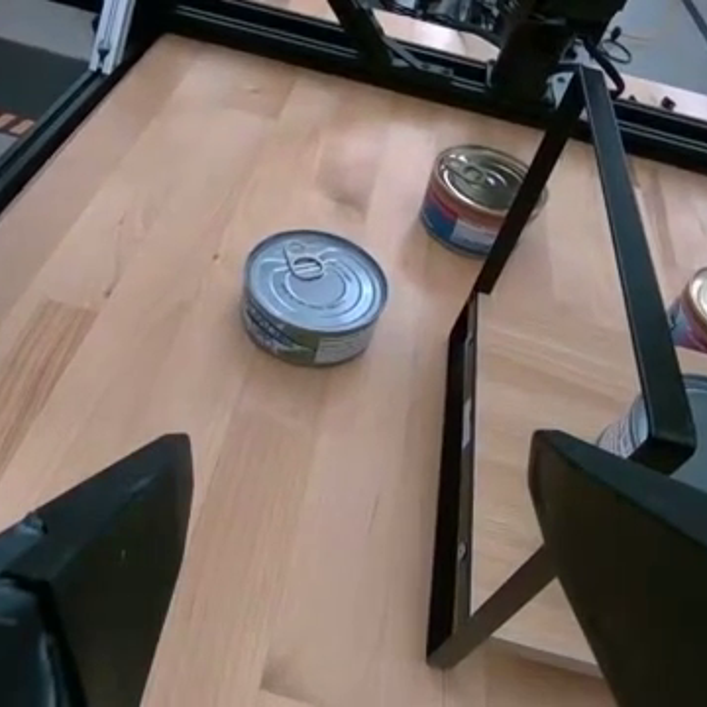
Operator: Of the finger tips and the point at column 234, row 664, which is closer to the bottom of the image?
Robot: The point at column 234, row 664.
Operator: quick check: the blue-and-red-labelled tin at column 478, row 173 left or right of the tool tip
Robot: Right.
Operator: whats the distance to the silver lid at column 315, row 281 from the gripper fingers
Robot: Approx. 10.8 inches.
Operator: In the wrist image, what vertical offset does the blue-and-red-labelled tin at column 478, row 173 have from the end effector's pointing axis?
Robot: 0.6 inches up.
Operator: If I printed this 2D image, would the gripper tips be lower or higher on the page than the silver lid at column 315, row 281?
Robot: Lower.
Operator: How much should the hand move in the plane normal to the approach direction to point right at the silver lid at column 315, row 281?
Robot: 0.2 inches left, 1.4 inches down.
